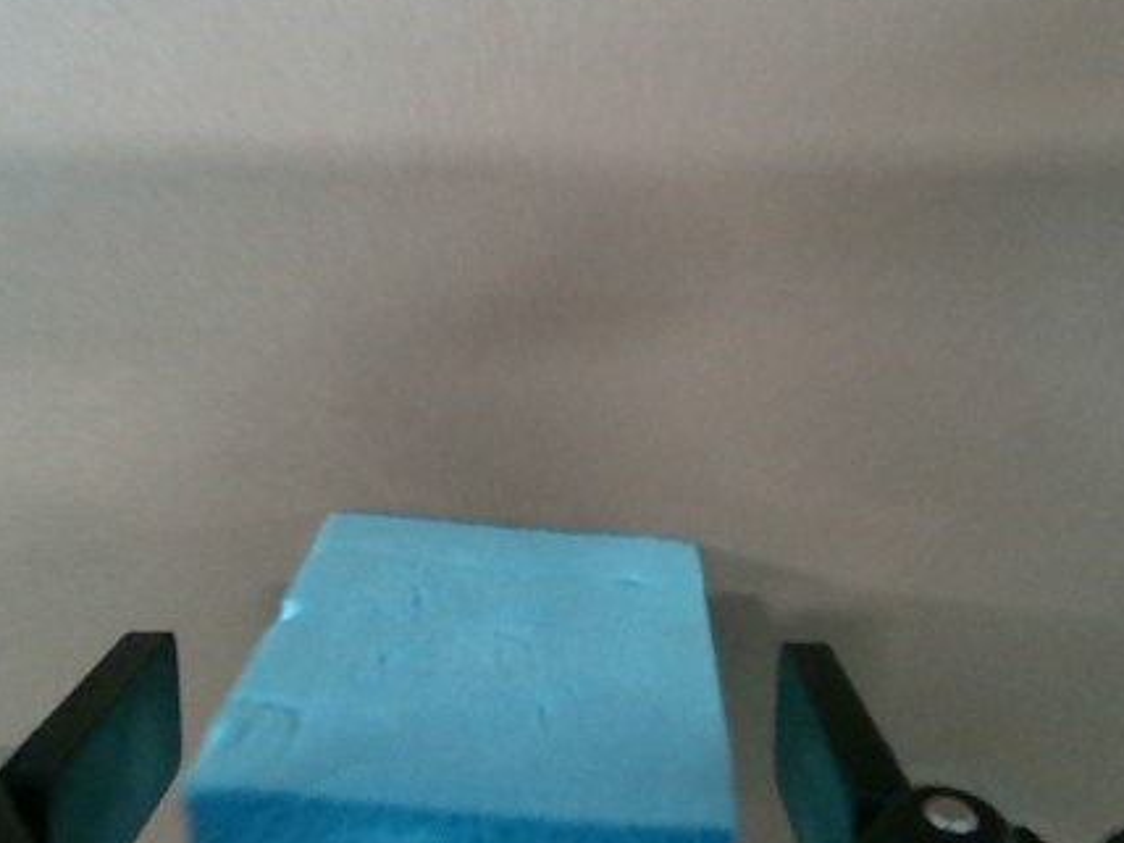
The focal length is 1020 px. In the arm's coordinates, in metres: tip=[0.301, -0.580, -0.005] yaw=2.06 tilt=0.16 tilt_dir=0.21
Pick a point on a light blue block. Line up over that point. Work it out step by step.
Light blue block: pixel (474, 731)
Where the gripper would land: (480, 691)
Gap right in the picture ≈ 0.005 m
Gap up in the picture ≈ 0.024 m (measured in the arm's xy plane; from this camera angle, the point appears below the landing spot)
Picture right, in the arm's axes = (cos(yaw), sin(yaw)) = (cos(2.06), sin(2.06)) = (-0.470, 0.883)
Picture up, in the arm's axes = (-sin(yaw), cos(yaw)) = (-0.883, -0.470)
Move = gap right × picture right + gap up × picture up = 0.005 × (-0.470, 0.883) + 0.024 × (-0.883, -0.470) = (-0.024, -0.007) m
Goal = tip + move = (0.301, -0.580) + (-0.024, -0.007) = (0.277, -0.587) m
Distance to move = √((-0.024)² + (-0.007)²) = 0.025 m
Already lined up (within 0.02 m)? 0.025 ≥ 0.02, so no
